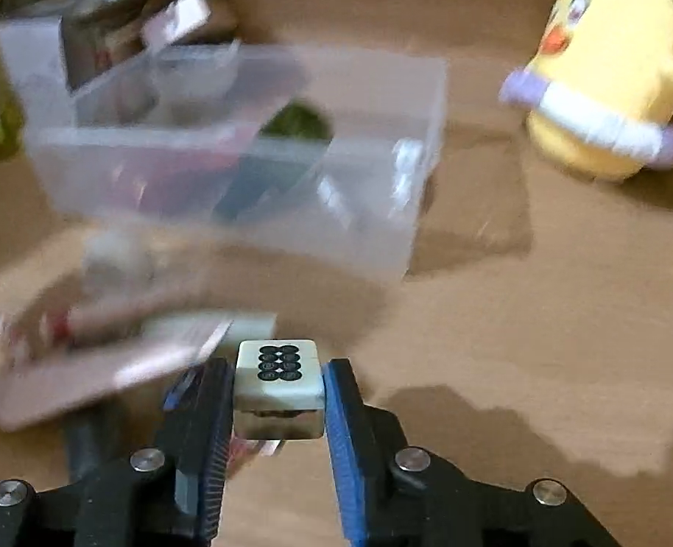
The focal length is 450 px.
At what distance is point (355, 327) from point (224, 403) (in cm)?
13.1

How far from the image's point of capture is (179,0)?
0.35 meters

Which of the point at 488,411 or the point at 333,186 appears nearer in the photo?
the point at 488,411

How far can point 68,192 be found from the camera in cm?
27.0

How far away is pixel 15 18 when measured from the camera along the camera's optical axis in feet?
1.04

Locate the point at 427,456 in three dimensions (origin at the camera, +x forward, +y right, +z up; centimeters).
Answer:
(8.2, 1.8, -3.5)

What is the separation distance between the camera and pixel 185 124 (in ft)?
1.29

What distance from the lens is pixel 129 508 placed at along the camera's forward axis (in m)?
0.06

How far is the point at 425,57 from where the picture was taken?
1.366ft

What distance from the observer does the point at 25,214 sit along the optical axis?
30.1cm

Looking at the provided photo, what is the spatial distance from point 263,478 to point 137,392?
0.242 feet

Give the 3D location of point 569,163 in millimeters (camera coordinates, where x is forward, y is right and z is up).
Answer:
(317, 185, 83)

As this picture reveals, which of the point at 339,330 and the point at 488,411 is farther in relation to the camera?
the point at 339,330

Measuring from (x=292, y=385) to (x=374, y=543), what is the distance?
0.06 m

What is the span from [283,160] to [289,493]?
0.15m

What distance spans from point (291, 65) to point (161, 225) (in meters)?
0.16

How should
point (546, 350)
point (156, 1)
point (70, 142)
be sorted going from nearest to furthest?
point (546, 350)
point (70, 142)
point (156, 1)

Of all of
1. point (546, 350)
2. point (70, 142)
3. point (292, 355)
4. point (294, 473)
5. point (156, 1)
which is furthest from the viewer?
point (156, 1)

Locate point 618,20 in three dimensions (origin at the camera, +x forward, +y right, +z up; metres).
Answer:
(0.234, 0.201, 0.169)

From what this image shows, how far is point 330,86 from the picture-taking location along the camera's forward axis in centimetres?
33.6

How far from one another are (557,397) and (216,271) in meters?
0.19

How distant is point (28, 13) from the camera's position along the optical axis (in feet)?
1.06

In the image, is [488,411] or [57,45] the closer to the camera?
[488,411]
